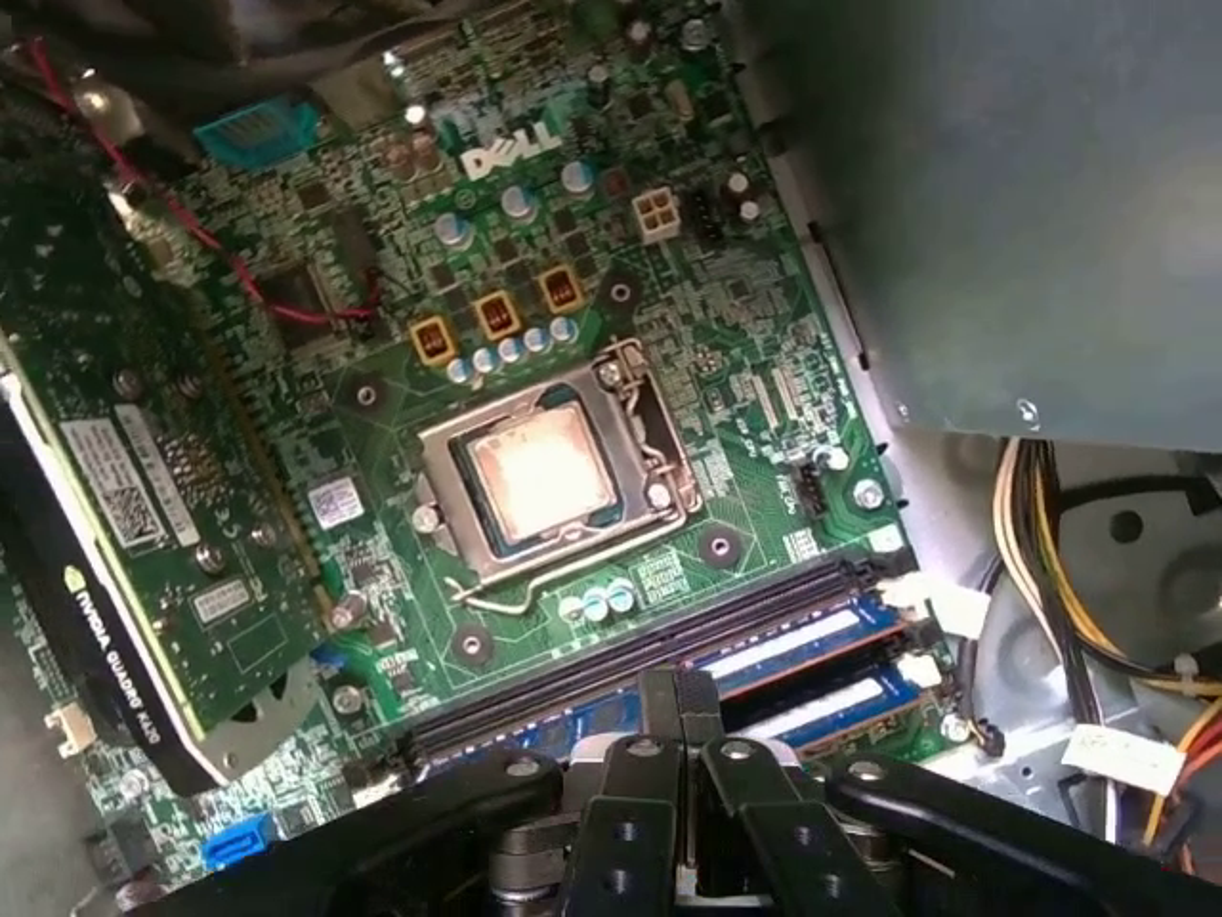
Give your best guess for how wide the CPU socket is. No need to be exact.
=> About 2 inches
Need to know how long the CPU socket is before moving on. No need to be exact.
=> About 3 inches
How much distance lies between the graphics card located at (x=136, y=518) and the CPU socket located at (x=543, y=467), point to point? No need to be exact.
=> About 4 inches
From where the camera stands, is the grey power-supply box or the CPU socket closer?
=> The grey power-supply box
